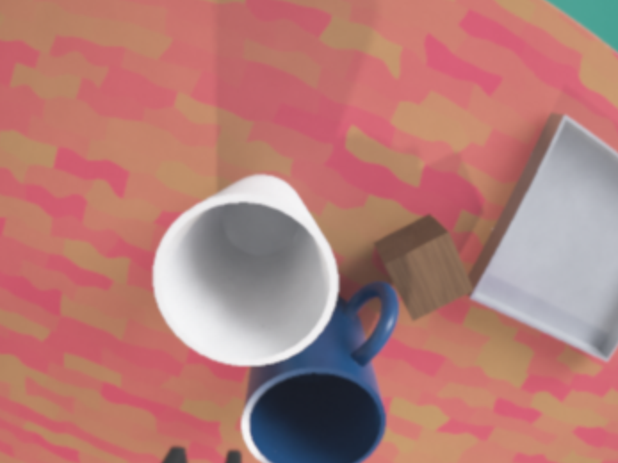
Tell me the distance from the viewpoint to the cup near (246, 275). I need it in mm. Return JSON.
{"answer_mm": 285}
Where along the depth axis is the mug near (323, 405), counting from the camera? I need it in mm. Return JSON.
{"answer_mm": 313}
How far away from the viewer does the block near (424, 266) sit? I need it in mm. Return JSON.
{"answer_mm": 278}
How far away does the tray near (577, 241) sit from the point where this was shot? I need it in mm. Return JSON.
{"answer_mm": 318}
